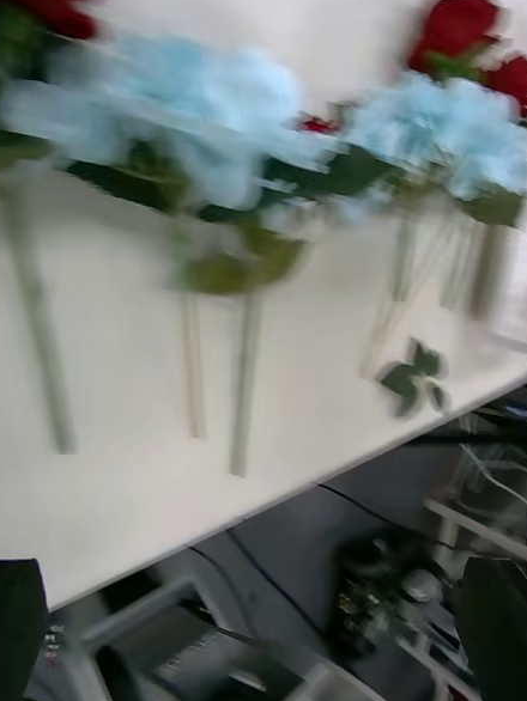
Input: Distance from the surface at (35, 401) to the surface at (116, 186)? Reply in plain English.
Output: 14.5 centimetres
Input: How far does the camera sit from the surface at (508, 363)? Reply in plain English.
Output: It's 92.2 centimetres away.
Input: How far away from the viewer does the surface at (519, 333) sit? Reply in plain English.
Output: The camera is 83.5 centimetres from the surface at (519, 333).
Input: i need the depth for the surface at (242, 8)
Reply in plain English.
Output: Roughly 32.7 centimetres from the viewpoint.
Input: camera to the surface at (116, 186) distance pls
Reply in plain English.
Output: I'd say 28.2 centimetres.
